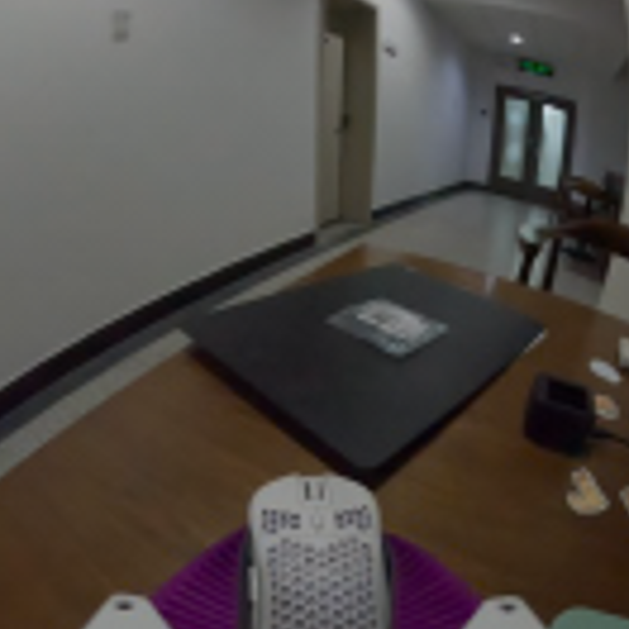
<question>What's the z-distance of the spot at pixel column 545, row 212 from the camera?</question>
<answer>5.78 metres</answer>
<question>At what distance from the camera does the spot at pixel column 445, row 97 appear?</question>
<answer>4.82 metres</answer>
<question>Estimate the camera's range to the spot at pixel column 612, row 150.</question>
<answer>4.84 metres</answer>
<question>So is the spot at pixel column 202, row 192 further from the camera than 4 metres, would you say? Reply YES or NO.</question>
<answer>NO</answer>
